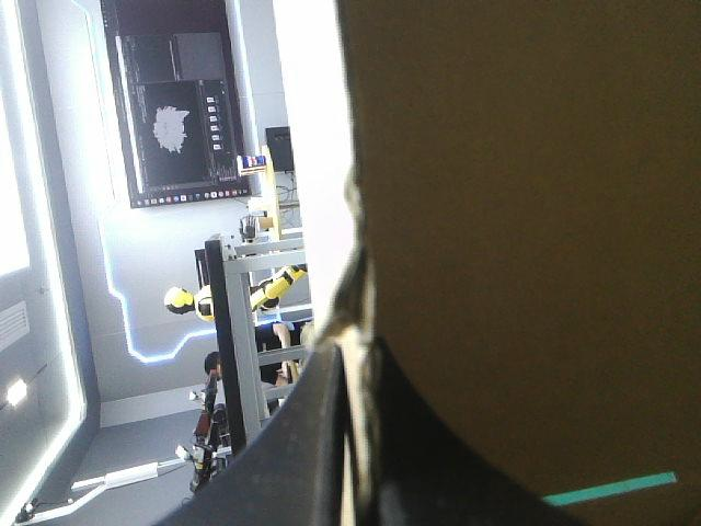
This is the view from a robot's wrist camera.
Along the camera's viewing axis, the point at (147, 347) is 16.2ft out.
The point at (238, 119) is at a depth of 16.1ft.
Looking at the point at (399, 460) and the point at (48, 329), the camera sits closer to the point at (399, 460).
The point at (139, 499) lies at roughly 12.1ft from the camera.
The point at (139, 499) lies at a distance from the point at (147, 347) of about 5.0ft.
From the viewpoint of this photo, the point at (114, 163) is 15.5ft away.
Along the camera's viewing axis, the point at (80, 251) is 15.5ft out.
The 3D distance between the point at (399, 460) and the point at (238, 119) comes to 16.5ft.
